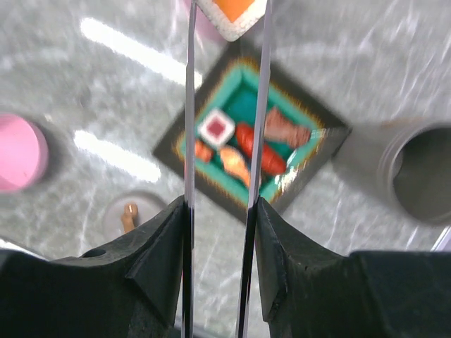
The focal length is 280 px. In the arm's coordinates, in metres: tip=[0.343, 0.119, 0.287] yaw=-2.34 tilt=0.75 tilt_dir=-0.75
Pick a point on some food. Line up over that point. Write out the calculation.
Food: pixel (280, 129)
Spot straight below the gripper: (233, 158)
Gap right in the image ≈ 0.067 m
Gap up in the image ≈ 0.040 m
Image right, in the arm's axes = (cos(yaw), sin(yaw)) = (cos(-2.34), sin(-2.34)) = (-0.696, -0.718)
Image up, in the arm's axes = (-sin(yaw), cos(yaw)) = (0.718, -0.696)
Move = gap right × image right + gap up × image up = 0.067 × (-0.696, -0.718) + 0.040 × (0.718, -0.696) = (-0.018, -0.076) m
Target = tip + move = (0.343, 0.119) + (-0.018, -0.076) = (0.325, 0.043) m
Length of the move = √((-0.018)² + (-0.076)²) = 0.078 m
Lined up to begin with (within 0.02 m)? 0.078 ≥ 0.02, so no
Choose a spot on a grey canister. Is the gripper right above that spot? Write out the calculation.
Grey canister: pixel (412, 183)
Spot straight below the gripper: (233, 158)
Gap right in the image ≈ 0.241 m
Gap up in the image ≈ -0.032 m
Image right, in the arm's axes = (cos(yaw), sin(yaw)) = (cos(-2.34), sin(-2.34)) = (-0.696, -0.718)
Image up, in the arm's axes = (-sin(yaw), cos(yaw)) = (0.718, -0.696)
Move = gap right × image right + gap up × image up = 0.241 × (-0.696, -0.718) + (-0.032) × (0.718, -0.696) = (-0.191, -0.151) m
Target = tip + move = (0.343, 0.119) + (-0.191, -0.151) = (0.152, -0.032) m
Length of the move = √((-0.191)² + (-0.151)²) = 0.243 m
Lined up (within 0.02 m)? 0.243 ≥ 0.02, so no
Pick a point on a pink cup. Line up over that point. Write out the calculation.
Pink cup: pixel (24, 149)
Spot straight below the gripper: (233, 158)
Gap right in the image ≈ -0.317 m
Gap up in the image ≈ 0.014 m
Image right, in the arm's axes = (cos(yaw), sin(yaw)) = (cos(-2.34), sin(-2.34)) = (-0.696, -0.718)
Image up, in the arm's axes = (-sin(yaw), cos(yaw)) = (0.718, -0.696)
Move = gap right × image right + gap up × image up = -0.317 × (-0.696, -0.718) + 0.014 × (0.718, -0.696) = (0.231, 0.218) m
Target = tip + move = (0.343, 0.119) + (0.231, 0.218) = (0.574, 0.337) m
Length of the move = √(0.231² + 0.218²) = 0.318 m
Lined up to begin with (within 0.02 m)? 0.318 ≥ 0.02, so no
